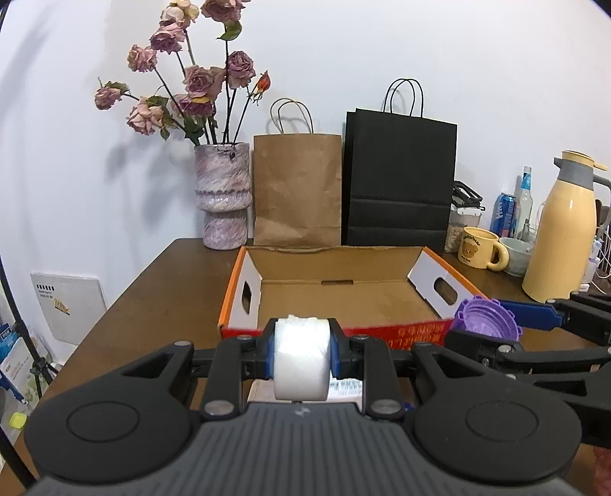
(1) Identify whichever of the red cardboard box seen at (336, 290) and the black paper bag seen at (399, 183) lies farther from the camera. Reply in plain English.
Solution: It's the black paper bag.
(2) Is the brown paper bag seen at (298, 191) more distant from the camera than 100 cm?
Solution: No
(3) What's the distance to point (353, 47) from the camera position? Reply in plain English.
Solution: Around 58 cm.
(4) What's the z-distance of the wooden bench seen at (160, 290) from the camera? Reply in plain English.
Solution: The camera is 46 cm from the wooden bench seen at (160, 290).
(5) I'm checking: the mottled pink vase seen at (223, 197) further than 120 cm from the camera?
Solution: No
